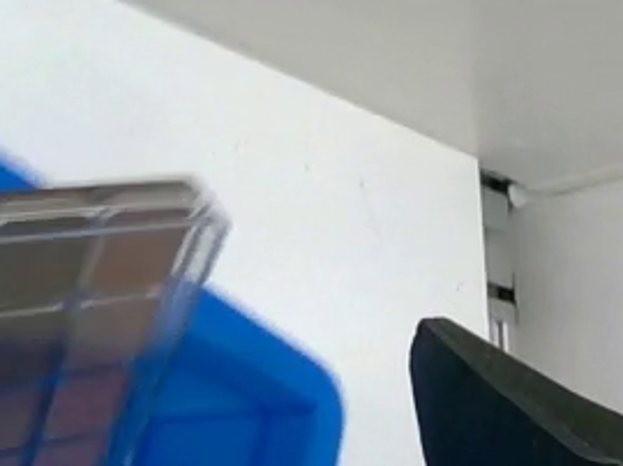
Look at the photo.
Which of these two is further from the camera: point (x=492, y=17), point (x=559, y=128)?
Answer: Point (x=559, y=128) is further.
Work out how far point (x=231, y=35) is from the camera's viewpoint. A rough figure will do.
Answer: It's about 13 inches away.
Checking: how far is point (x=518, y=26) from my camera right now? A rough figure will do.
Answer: The depth is 13 inches.
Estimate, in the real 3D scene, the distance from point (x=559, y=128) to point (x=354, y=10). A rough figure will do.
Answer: Approximately 6 inches.
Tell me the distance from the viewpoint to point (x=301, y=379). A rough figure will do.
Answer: The camera is 9 inches from point (x=301, y=379).
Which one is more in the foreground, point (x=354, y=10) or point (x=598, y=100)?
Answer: Point (x=354, y=10) is closest.
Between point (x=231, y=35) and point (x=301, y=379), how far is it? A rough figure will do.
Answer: I'd say 6 inches.
